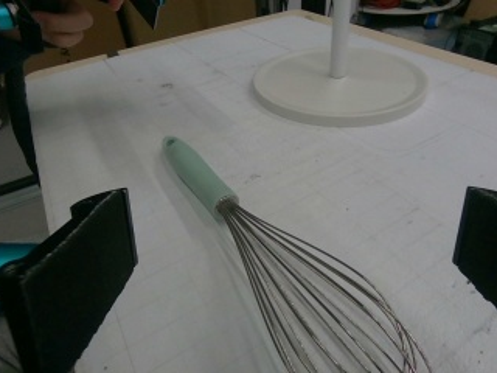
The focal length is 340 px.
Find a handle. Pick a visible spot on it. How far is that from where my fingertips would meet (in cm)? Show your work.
Where the fingertips would meet: at (284, 205), depth: about 11.2 cm
Handle: at (199, 177), depth: about 25.8 cm
Ahead = object depth - fingertip depth = 25.8 - 11.2 = 14.6 cm
Right of the fingertips: about -5.3 cm
Down from the fingertips: about -1.3 cm
Straight-line distance = sqrt(ahead^2 + right^2 + down^2) = sqrt(14.6^2 + (-5.3)^2 + (-1.3)^2) = 15.6 cm
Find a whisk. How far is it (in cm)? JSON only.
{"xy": [336, 330], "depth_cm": 18.4}
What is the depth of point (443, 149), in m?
0.303
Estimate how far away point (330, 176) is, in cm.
28.5
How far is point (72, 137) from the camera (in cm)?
36.6
